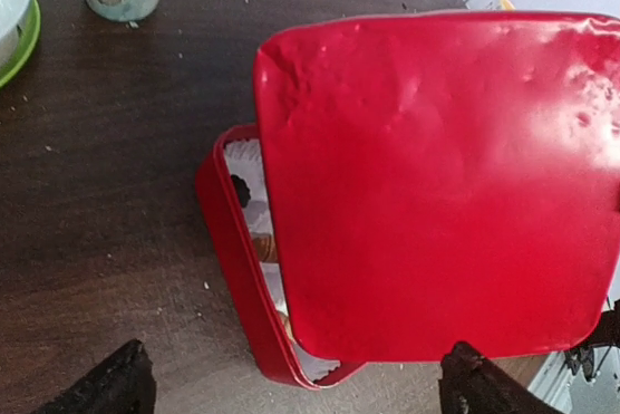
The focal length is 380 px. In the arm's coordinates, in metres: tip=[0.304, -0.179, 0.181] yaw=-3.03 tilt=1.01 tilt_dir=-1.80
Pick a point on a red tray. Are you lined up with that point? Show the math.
Red tray: at (270, 345)
Where the gripper would land if lowered straight down: (179, 356)
Gap right in the image: about 0.051 m
Gap up in the image: about 0.011 m
Image right, in the arm's axes = (cos(yaw), sin(yaw)) = (cos(-3.03), sin(-3.03)) = (-0.994, -0.111)
Image up, in the arm's axes = (-sin(yaw), cos(yaw)) = (0.111, -0.994)
Move = gap right * image right + gap up * image up = 0.051 * (-0.994, -0.111) + 0.011 * (0.111, -0.994) = (-0.049, -0.017) m
Goal = tip + move = (0.304, -0.179) + (-0.049, -0.017) = (0.255, -0.196) m
Length of the move = sqrt((-0.049)^2 + (-0.017)^2) = 0.052 m
Lined up (within 0.02 m)? 0.052 >= 0.02, so no
